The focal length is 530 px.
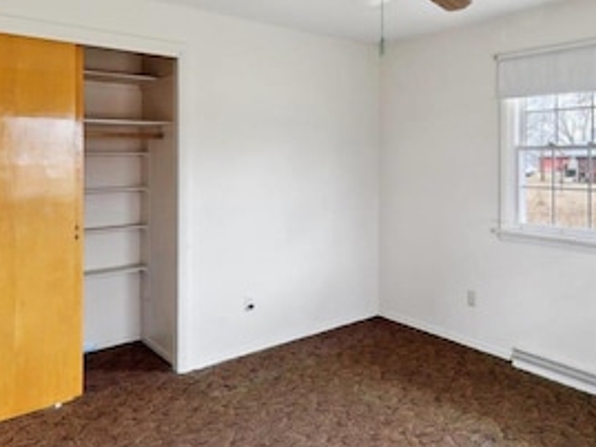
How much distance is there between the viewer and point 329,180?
4.53 metres

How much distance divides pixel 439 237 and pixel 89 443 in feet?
8.30

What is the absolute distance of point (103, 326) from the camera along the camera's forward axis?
4.65 metres

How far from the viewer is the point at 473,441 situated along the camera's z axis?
275 cm

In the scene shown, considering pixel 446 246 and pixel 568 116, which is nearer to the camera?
pixel 568 116

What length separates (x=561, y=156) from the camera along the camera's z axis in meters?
3.19

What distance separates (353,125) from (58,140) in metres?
2.15

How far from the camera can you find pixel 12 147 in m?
3.43

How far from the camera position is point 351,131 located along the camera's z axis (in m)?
4.59

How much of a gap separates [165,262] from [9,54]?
1633 millimetres

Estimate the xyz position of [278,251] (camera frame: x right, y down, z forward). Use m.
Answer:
(-0.09, 0.19, 4.37)

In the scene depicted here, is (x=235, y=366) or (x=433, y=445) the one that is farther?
(x=235, y=366)

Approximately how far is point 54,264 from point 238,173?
122 cm

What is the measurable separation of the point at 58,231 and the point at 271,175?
139cm

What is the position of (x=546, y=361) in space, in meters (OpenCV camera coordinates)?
(1.67, 0.92, 3.37)

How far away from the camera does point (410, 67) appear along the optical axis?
14.0 ft

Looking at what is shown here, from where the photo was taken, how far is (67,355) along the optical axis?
3762mm

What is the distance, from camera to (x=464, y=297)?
400cm

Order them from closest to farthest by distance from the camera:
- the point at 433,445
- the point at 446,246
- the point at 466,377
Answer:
the point at 433,445 < the point at 466,377 < the point at 446,246

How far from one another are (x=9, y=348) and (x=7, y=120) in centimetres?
127

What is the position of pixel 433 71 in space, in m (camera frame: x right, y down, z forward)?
(1.11, -1.24, 4.04)

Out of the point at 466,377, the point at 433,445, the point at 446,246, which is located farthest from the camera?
the point at 446,246

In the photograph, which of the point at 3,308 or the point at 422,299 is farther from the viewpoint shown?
the point at 422,299
